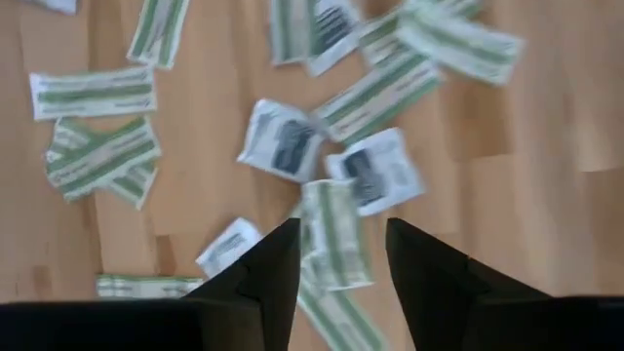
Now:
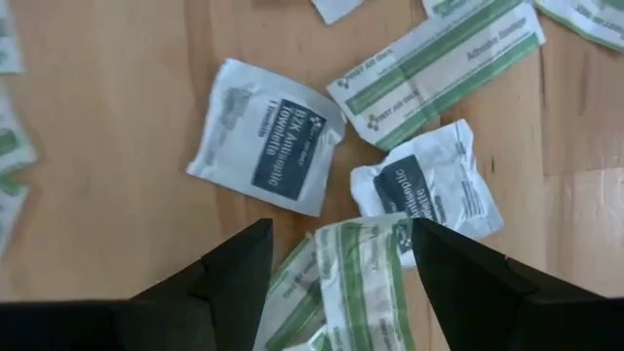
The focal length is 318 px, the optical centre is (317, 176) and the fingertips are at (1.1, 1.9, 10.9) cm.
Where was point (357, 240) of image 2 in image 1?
[330, 195]
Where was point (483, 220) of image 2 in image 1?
[410, 188]
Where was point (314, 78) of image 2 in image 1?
[306, 106]
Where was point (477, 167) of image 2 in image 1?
[405, 155]
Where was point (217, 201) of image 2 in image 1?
[252, 176]
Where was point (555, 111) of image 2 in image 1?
[452, 120]
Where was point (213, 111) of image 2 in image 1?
[251, 127]
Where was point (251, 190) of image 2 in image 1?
[271, 170]
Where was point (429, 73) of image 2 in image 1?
[374, 101]
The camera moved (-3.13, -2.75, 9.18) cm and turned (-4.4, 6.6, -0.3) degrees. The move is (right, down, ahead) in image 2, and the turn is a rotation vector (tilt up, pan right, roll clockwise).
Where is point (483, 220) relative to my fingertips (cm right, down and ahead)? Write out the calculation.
Same point in image 1: (410, 188)
Lens distortion: small
Without the rotation = (410, 188) rotated by (4.4, -6.6, 0.3) degrees = (371, 164)
Shift in x = 371 - 483 = -112 px
Pixels from centre = 371 - 317 = 54 px
Depth = (focal length * move right - pixels from centre * move ahead) / shift = (318 * (-3.13) - 54 * 9.18) / (-112) = (-995.34 - 495.72) / (-112) = -1491.06 / (-112) = 13.3 cm
Right of the camera = (x - centre x) * depth / focal length = (483 - 317) * 13.3 / 318 = 6.9 cm
Down from the camera = (y - centre y) * depth / focal length = (220 - 176) * 13.3 / 318 = 1.8 cm
From the fingertips = (right, down, depth) - fingertips = (6.9, 1.8, 13.3) - (1.1, 1.9, 10.9) = (5.8, -0.1, 2.4) cm
Between the fingers? no
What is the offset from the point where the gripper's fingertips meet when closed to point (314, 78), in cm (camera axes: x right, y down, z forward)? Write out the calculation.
Same point in image 1: (306, 106)
Lens distortion: small
Without the rotation = (306, 106) rotated by (4.4, -6.6, 0.3) degrees = (269, 79)
Shift in x = 269 - 314 = -45 px
Pixels from centre = 269 - 317 = -48 px
Depth = (focal length * move right - pixels from centre * move ahead) / shift = (318 * (-3.13) - (-48) * 9.18) / (-45) = (-995.34 - (-440.64)) / (-45) = -554.7 / (-45) = 12.3 cm
Right of the camera = (x - centre x) * depth / focal length = (314 - 317) * 12.3 / 318 = -0.1 cm
Down from the camera = (y - centre y) * depth / focal length = (78 - 176) * 12.3 / 318 = -3.8 cm
From the fingertips = (right, down, depth) - fingertips = (-0.1, -3.8, 12.3) - (1.1, 1.9, 10.9) = (-1.2, -5.7, 1.4) cm
Between the fingers? no
